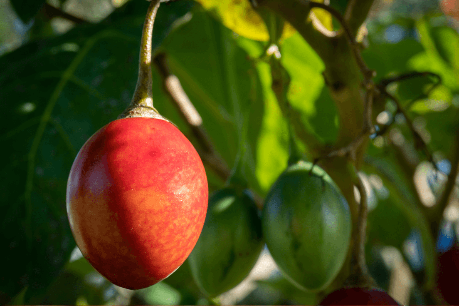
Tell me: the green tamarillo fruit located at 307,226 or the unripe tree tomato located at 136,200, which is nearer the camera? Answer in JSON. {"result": "unripe tree tomato"}
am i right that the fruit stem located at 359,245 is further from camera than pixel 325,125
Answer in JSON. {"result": false}
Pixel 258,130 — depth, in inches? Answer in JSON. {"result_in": 16.9}
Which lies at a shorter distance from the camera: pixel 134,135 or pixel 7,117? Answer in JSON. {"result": "pixel 134,135"}
